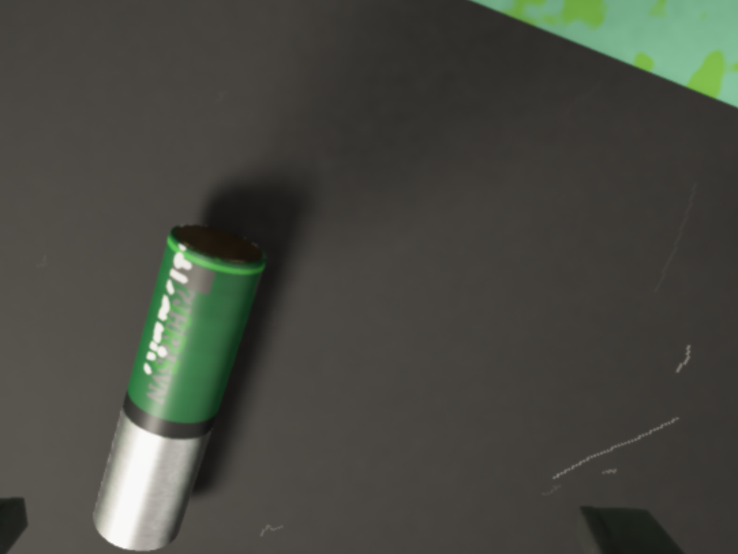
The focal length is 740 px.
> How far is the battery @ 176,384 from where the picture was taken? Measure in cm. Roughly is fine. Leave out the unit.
13
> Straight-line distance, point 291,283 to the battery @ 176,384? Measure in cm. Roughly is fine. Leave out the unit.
3
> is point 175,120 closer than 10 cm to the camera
No.
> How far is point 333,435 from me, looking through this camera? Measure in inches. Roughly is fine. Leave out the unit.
6
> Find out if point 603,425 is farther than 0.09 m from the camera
Yes.
